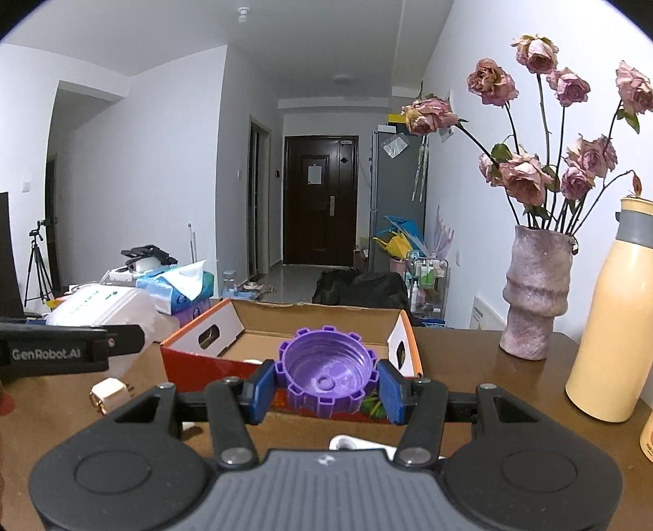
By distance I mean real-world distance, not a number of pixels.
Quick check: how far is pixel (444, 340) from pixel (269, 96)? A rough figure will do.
about 435 cm
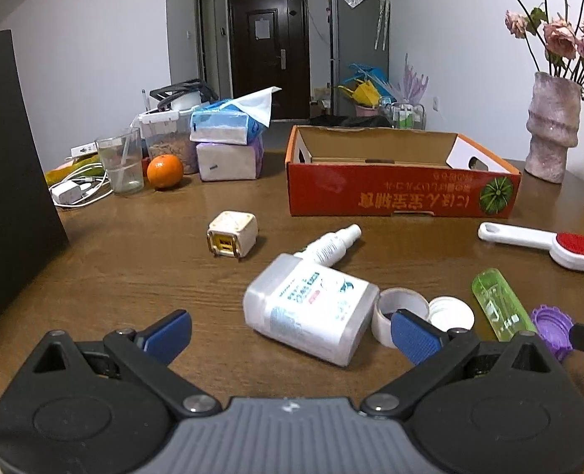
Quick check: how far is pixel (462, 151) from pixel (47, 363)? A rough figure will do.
about 63 cm
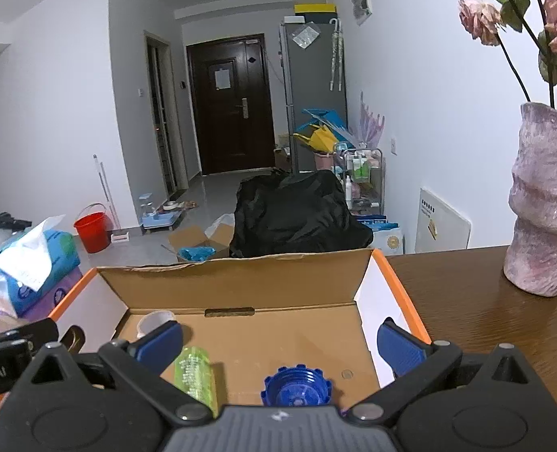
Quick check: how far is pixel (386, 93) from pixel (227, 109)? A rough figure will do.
about 319 cm
